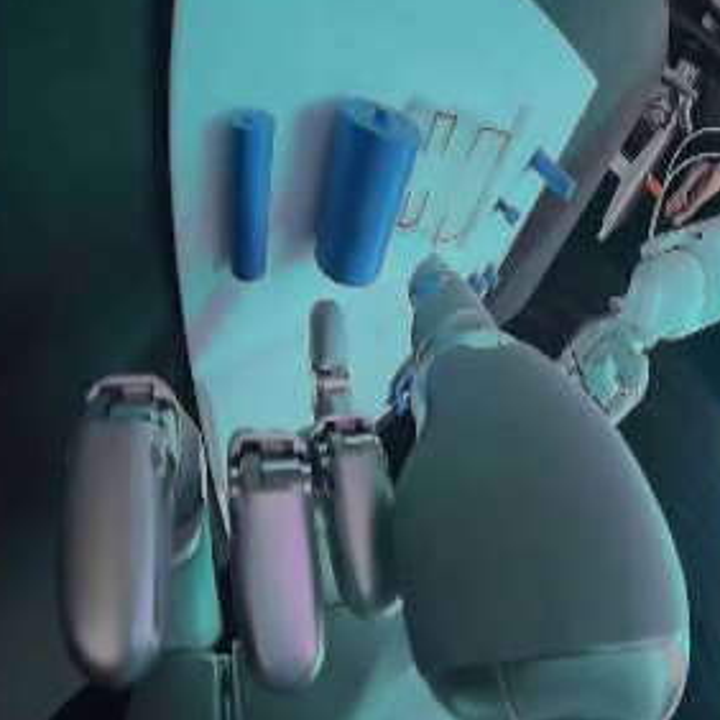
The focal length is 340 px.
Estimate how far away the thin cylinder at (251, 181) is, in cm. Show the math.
Physical size ≈ 4.9 cm
Edge pixels: (251, 111), (251, 279)
Size in the image = 279 − 111 = 168 px
Distance = focal length × physical size / size in the image = 340 × 4.9 / 168 = 9.9 cm
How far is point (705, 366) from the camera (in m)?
2.094
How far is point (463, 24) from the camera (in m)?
0.127
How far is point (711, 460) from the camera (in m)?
1.635
